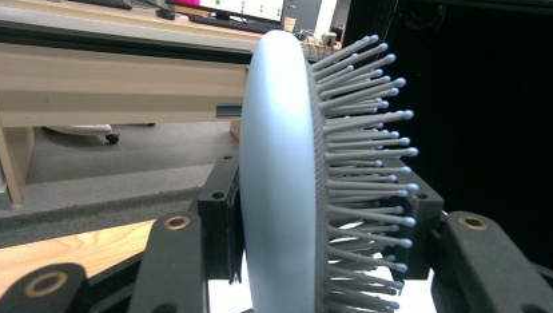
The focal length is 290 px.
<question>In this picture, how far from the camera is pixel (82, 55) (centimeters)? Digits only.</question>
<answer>101.9</answer>
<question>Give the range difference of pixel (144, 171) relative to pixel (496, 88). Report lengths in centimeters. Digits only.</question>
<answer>46.8</answer>
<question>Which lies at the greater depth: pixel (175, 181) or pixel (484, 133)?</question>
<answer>pixel (175, 181)</answer>
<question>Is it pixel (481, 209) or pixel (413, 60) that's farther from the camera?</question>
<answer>pixel (413, 60)</answer>
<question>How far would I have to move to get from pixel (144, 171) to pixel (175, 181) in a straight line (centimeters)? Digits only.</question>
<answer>17.1</answer>
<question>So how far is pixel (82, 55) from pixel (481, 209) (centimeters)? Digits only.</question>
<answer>157.9</answer>
